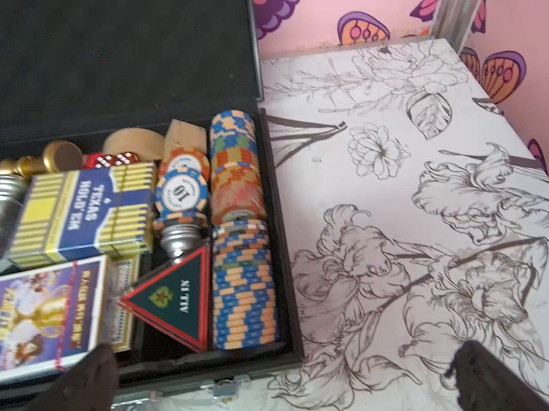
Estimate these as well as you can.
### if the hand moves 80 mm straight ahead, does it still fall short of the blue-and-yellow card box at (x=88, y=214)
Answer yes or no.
yes

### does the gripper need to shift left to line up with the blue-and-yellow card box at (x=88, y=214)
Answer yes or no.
yes

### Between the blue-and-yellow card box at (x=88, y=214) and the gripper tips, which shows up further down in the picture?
the gripper tips

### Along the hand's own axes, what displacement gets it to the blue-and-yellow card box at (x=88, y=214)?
left 141 mm, down 52 mm, forward 143 mm

